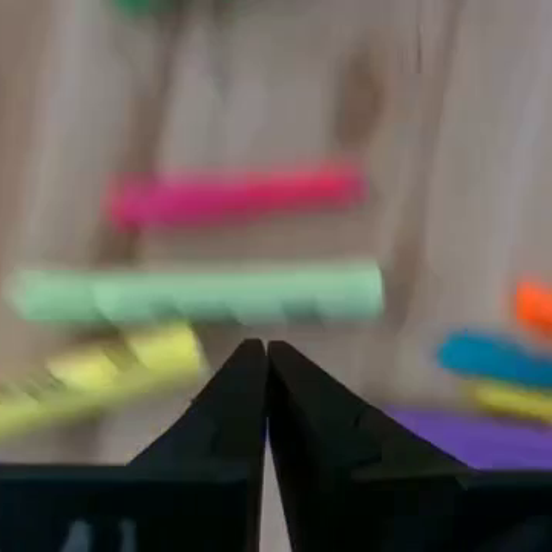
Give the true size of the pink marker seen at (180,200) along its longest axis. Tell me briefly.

Looks like 3.4 inches.

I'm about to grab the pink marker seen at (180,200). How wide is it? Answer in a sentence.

I'd estimate 0.6 inches.

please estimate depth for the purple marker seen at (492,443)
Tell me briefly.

Somewhere near 6.4 inches.

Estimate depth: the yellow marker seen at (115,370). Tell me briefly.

6.1 inches or so.

